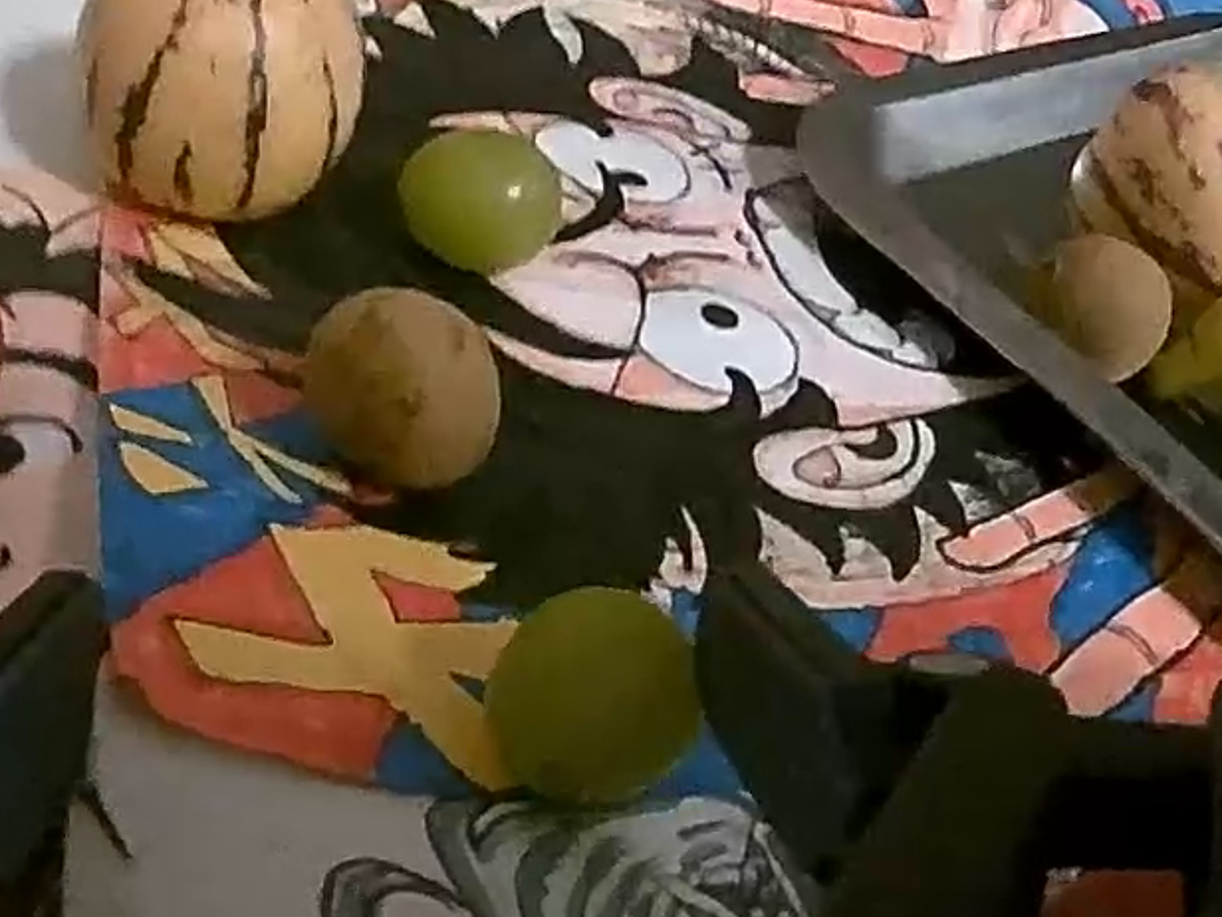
Input: If something were placed exactly halfway between the green grape at <481, 203> and the striped tan fruit at <215, 42>, would it appear to the right of the green grape at <481, 203>?
Options: no | yes
Output: no
Input: Would pulling the metal tray at <943, 175> to the left bring it closer to the centre of the photo?
Options: yes | no
Output: yes
Input: If you slide a sheet of paper up over the printed photo from its bottom edge, which of the green grape at <481, 203> or the striped tan fruit at <215, 42> gets hidden first?
Options: the striped tan fruit | the green grape
Output: the green grape
Input: Viewed from the camera, which direction does the green grape at <481, 203> move if it trades places with the striped tan fruit at <215, 42>: left or right?
Options: right | left
Output: left
Input: Set down on a tray, which would leave more free space on it, the striped tan fruit at <215, 42> or the green grape at <481, 203>?
Options: the striped tan fruit | the green grape
Output: the green grape
Input: Placing ten identical items end to end, which would make the longer row: ten of the striped tan fruit at <215, 42> or the green grape at <481, 203>?
Options: the striped tan fruit | the green grape
Output: the striped tan fruit
